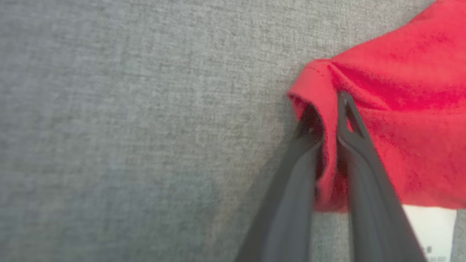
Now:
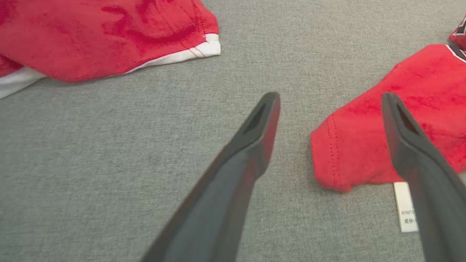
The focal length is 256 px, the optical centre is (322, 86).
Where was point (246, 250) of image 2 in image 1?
out of view
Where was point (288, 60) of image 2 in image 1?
out of view
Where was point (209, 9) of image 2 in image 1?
out of view
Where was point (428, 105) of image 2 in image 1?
out of view
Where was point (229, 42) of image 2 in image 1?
out of view
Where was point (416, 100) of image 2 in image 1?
[463, 61]
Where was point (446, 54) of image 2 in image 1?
out of view
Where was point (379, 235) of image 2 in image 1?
out of view
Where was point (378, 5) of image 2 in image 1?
out of view
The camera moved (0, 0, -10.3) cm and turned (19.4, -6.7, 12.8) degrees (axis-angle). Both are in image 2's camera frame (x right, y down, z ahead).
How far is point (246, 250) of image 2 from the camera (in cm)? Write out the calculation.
Same point in image 1: out of view, so can't triangulate
Depth ≈ 14.3 cm
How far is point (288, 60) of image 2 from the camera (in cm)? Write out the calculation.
Same point in image 1: out of view, so can't triangulate
Depth ≈ 23.3 cm
